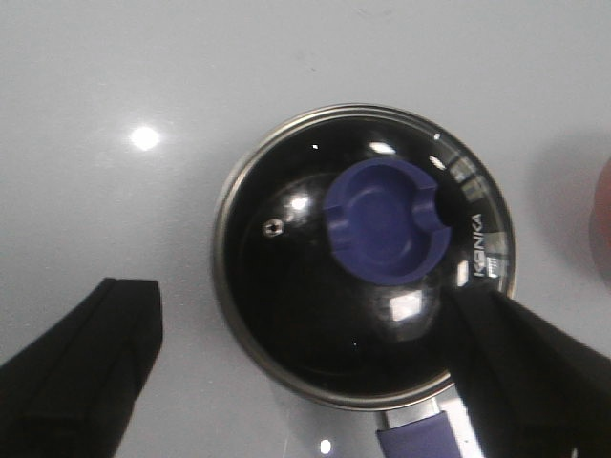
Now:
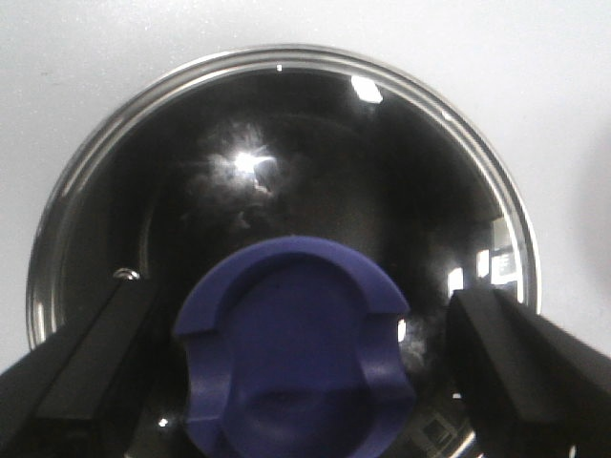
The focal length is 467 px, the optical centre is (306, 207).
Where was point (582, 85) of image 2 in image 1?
[505, 139]
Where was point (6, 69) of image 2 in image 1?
[145, 174]
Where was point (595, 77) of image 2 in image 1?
[511, 133]
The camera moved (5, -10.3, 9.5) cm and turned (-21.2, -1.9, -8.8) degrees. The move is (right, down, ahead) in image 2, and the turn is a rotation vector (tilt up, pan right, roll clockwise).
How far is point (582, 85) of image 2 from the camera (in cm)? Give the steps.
Match in image 1: (505, 139)
Lens distortion: small
Corrected for the turn = (505, 139) rotated by (21.2, 1.9, 8.8) degrees = (573, -19)
Disparity in y = -19 - 85 = -104 px
Pixels from centre = -19 - 207 = -226 px
Depth = (focal length * move down - pixels from centre * move ahead) / disparity = (467 * (-10.3) - (-226) * 9.5) / (-104) = (-4810.1 - (-2147)) / (-104) = -2663.1 / (-104) = 25.6 cm
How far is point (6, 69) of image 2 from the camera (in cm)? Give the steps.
Match in image 1: (145, 174)
Lens distortion: small
Corrected for the turn = (145, 174) rotated by (21.2, 1.9, 8.8) degrees = (167, -38)
Disparity in x = 167 - 6 = 161 px
Pixels from centre = 167 - 306 = -139 px
Depth = (focal length * move right - pixels from centre * move ahead) / disparity = (467 * 5 - (-139) * 9.5) / 161 = (2335 - (-1320.5)) / 161 = 3655.5 / 161 = 22.7 cm
